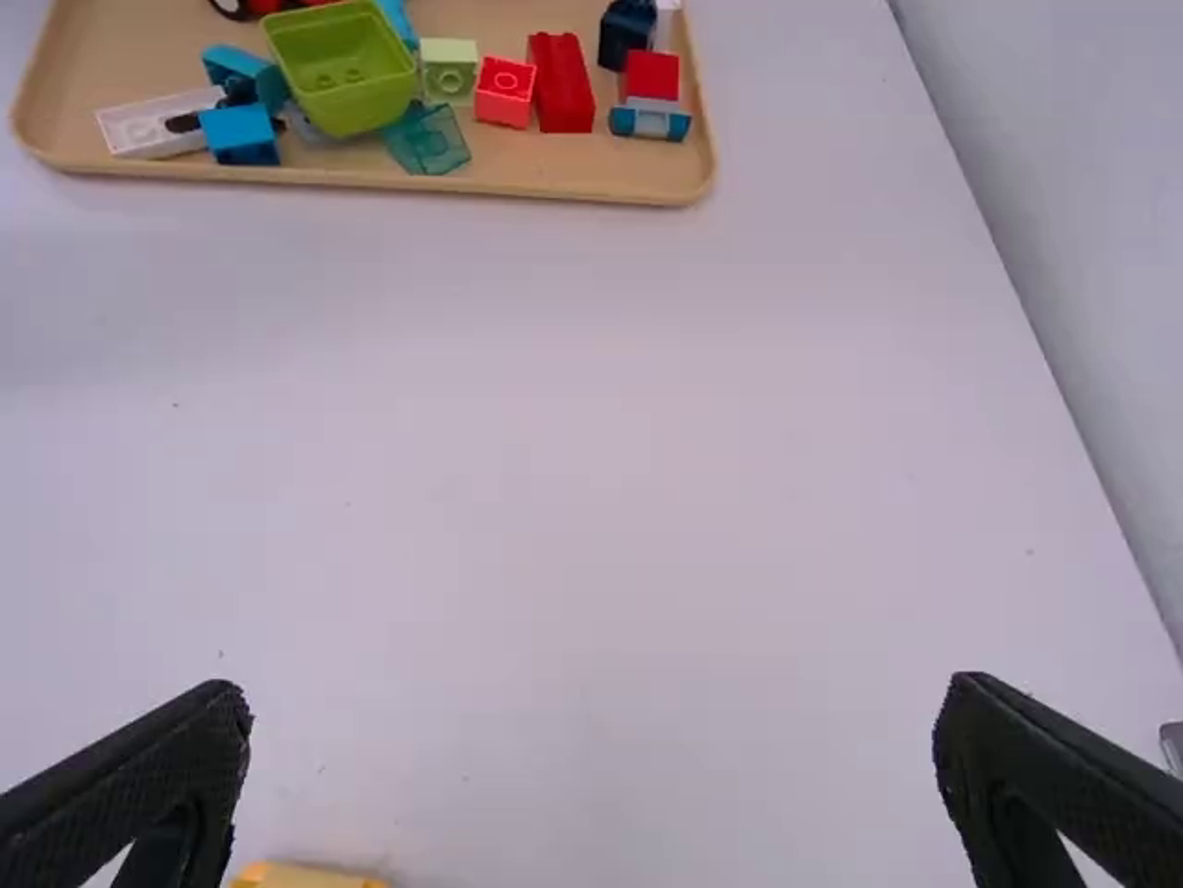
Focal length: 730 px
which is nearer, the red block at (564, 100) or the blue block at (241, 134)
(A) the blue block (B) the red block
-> (A)
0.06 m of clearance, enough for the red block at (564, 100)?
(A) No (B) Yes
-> (B)
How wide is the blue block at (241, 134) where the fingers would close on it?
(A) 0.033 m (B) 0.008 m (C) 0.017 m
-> (A)
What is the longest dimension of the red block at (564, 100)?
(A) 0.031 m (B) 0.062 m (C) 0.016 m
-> (B)
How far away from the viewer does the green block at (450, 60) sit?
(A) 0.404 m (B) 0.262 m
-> (A)
